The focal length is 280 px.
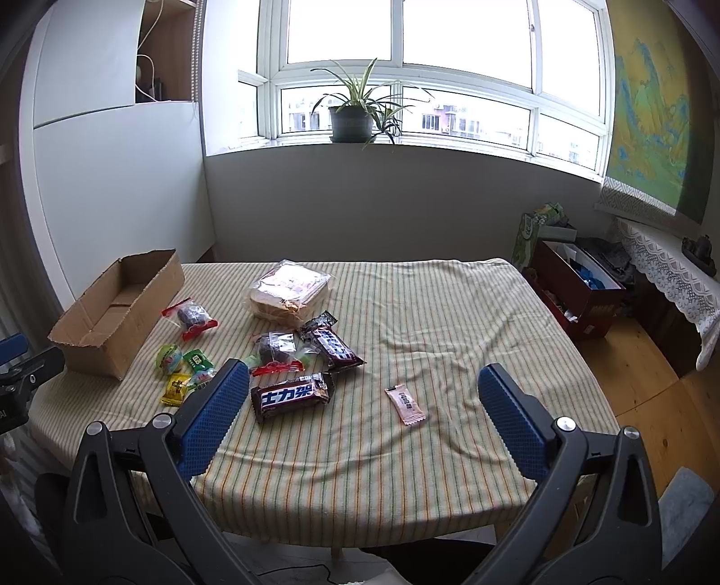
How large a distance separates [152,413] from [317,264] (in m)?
0.359

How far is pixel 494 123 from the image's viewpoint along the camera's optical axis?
1310 millimetres

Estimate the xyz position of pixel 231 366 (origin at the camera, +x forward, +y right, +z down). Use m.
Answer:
(0.092, -0.049, 0.031)

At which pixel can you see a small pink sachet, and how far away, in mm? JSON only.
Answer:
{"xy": [406, 404], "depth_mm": 244}

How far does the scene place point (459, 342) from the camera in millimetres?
322

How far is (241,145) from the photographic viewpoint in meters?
1.004

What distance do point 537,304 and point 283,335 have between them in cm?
36.7

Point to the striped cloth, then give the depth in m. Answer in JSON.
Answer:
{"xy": [450, 315], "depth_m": 0.369}

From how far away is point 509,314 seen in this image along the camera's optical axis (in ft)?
1.156

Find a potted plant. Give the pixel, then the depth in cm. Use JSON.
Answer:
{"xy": [353, 117], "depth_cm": 70.7}

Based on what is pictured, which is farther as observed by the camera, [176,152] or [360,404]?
[176,152]

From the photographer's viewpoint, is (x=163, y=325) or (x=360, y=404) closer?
(x=360, y=404)

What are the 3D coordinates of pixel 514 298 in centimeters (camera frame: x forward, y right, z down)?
(38.2, 23.5, 2.2)

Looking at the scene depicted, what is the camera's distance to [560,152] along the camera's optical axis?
4.406 feet

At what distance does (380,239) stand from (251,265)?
1.669 feet

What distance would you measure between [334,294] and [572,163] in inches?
77.63

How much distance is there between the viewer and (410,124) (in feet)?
4.421

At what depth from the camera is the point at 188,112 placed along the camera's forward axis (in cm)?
60.3

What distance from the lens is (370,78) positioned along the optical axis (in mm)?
1181

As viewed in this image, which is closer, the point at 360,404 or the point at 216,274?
the point at 360,404
